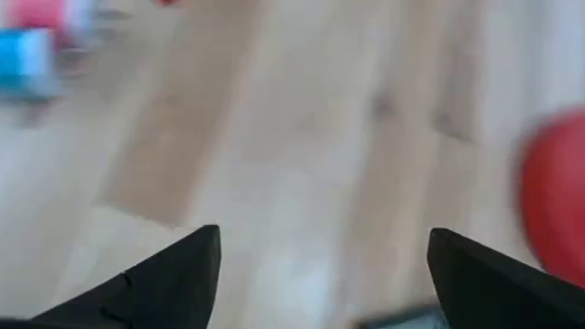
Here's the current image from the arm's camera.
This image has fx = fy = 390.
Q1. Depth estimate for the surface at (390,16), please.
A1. Somewhere near 288 mm.

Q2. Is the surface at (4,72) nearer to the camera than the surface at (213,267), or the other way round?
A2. The surface at (213,267), it seems.

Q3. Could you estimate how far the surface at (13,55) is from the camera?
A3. Looks like 185 mm.

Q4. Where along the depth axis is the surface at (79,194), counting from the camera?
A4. That's 200 mm.

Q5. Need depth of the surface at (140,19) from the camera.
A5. The camera is 239 mm from the surface at (140,19).

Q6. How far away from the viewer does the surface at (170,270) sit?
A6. 75 mm or so.

